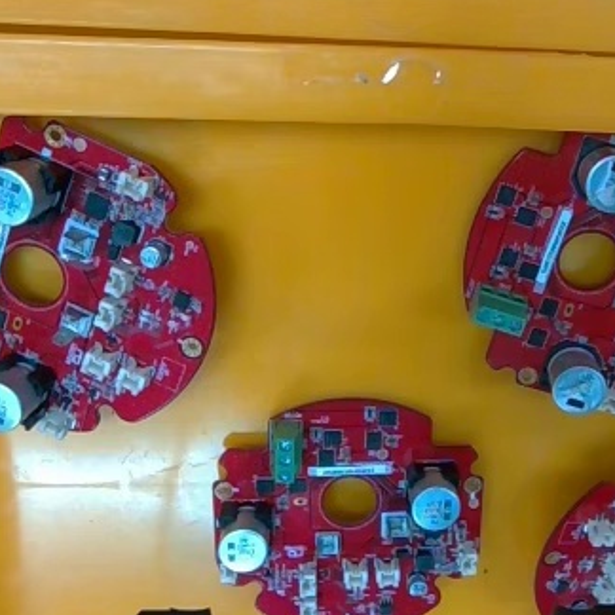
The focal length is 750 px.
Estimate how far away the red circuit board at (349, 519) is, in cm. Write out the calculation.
True size ≈ 9.1 cm
Endpoints: (215, 519), (481, 519)
Size in the image = 481 - 215 = 266 px
Depth = focal length * true size / size in the image = 750 * 9.1 / 266 = 25.7 cm
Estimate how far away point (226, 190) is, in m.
0.217
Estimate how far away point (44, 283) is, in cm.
21.9
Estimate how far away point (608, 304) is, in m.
0.230
